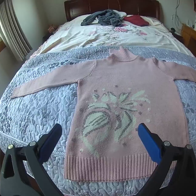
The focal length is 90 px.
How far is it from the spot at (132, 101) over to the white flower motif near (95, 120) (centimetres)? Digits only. 14.9
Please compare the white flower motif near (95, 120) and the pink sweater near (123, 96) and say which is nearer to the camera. white flower motif
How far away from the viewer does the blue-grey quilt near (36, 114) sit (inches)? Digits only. 11.9
